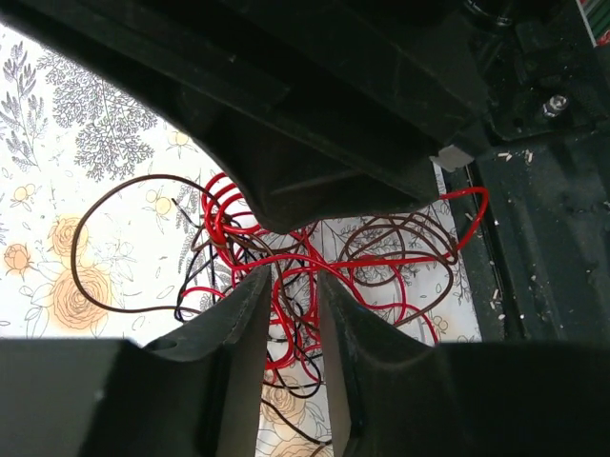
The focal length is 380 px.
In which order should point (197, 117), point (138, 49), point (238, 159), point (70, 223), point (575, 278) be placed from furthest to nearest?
1. point (70, 223)
2. point (575, 278)
3. point (238, 159)
4. point (197, 117)
5. point (138, 49)

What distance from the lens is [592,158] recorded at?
21.4 centimetres

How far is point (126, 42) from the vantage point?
0.06 metres

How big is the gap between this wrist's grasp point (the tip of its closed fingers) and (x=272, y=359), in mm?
85

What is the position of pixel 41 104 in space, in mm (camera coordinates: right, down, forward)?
(-186, -93, 268)

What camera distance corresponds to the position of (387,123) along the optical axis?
0.296 ft

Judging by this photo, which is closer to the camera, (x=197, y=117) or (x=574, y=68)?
(x=197, y=117)

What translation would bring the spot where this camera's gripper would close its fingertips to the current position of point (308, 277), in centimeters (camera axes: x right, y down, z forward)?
(0.8, 0.9, 7.1)

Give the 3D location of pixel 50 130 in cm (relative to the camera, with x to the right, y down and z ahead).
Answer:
(-17.5, -7.2, 26.2)

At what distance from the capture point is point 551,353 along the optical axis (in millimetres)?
33

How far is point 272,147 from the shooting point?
108 millimetres

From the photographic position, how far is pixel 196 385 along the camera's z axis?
0.157 ft

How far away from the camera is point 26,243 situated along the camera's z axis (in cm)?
24.8

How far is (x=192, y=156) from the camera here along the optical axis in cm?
24.4

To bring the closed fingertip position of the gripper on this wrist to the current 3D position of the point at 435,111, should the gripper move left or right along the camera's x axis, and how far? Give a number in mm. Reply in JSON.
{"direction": "right", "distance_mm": 28}

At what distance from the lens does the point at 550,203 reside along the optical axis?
0.21 meters

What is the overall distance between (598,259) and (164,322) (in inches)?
9.90

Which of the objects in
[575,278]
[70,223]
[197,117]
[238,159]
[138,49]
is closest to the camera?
[138,49]

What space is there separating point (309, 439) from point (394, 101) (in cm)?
19.3

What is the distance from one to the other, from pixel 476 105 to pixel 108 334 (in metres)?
0.23

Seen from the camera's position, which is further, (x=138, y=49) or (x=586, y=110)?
(x=586, y=110)

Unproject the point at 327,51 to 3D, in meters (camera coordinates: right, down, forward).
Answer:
(0.005, -0.029, 0.061)

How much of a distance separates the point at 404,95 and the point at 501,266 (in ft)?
0.59

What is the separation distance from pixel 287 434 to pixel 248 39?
0.665 feet

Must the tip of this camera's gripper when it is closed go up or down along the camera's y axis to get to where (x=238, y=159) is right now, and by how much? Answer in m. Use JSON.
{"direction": "up", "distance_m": 0.039}

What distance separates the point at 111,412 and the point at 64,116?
29.3cm

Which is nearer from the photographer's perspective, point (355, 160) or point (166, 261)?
point (355, 160)
